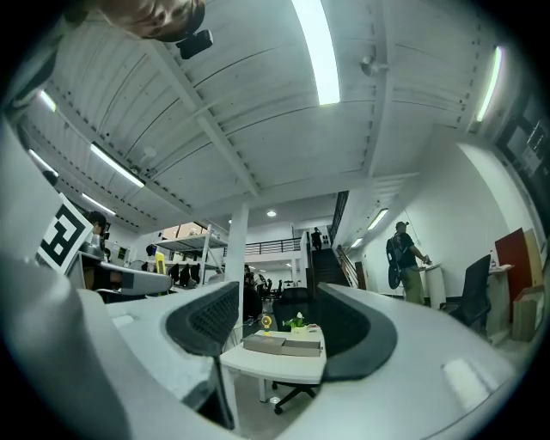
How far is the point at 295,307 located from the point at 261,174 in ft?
6.569

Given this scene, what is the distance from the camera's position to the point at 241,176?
1926 mm

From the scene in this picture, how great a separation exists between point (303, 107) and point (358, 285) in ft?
12.532

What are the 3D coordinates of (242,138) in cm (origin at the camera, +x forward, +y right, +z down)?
(154.3, -42.8, -109.3)

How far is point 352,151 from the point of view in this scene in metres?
1.690

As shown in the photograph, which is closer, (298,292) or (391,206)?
(298,292)

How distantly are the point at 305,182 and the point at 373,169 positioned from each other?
118.1 cm

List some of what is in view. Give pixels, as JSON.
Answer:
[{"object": "box", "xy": [284, 344]}]

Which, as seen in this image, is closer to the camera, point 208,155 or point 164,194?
point 208,155

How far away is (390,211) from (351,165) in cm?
224.4

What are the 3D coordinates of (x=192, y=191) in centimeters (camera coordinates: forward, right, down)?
(241.9, -170.8, -61.5)

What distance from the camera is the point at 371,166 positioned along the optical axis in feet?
5.521

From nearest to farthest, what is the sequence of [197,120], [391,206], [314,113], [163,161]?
[197,120] → [314,113] → [163,161] → [391,206]

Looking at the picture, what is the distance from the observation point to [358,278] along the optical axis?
284.6cm

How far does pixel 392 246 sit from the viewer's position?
5.993 ft

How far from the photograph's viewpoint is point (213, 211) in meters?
2.691

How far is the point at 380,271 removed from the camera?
3.644 meters

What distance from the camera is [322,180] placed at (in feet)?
7.119
